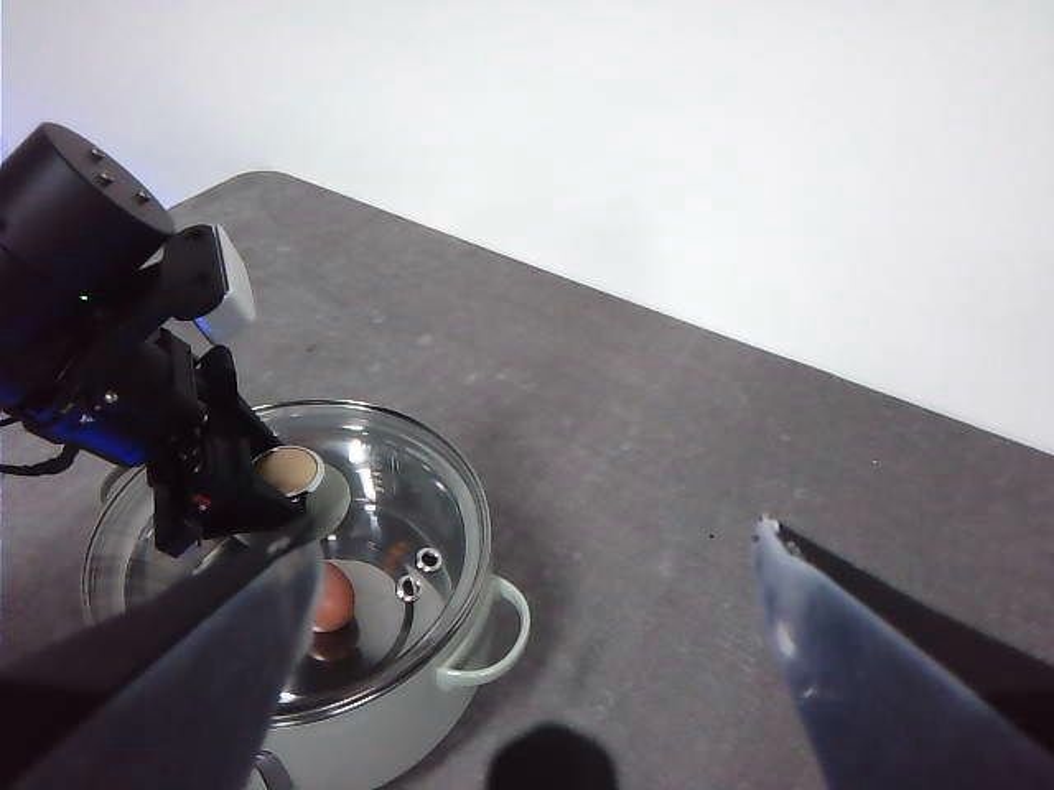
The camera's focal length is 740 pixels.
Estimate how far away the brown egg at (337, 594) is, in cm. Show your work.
True span ≈ 3.8 cm
Endpoints: (330, 630), (342, 572)
Apparent span = √((342 − 330)² + (630 − 572)²) = 59 px
Distance from the camera = focal length × true span / apparent span = 740 × 3.8 / 59 = 47.7 cm
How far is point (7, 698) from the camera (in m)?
0.07
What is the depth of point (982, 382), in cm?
76.9
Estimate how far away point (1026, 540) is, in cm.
68.6
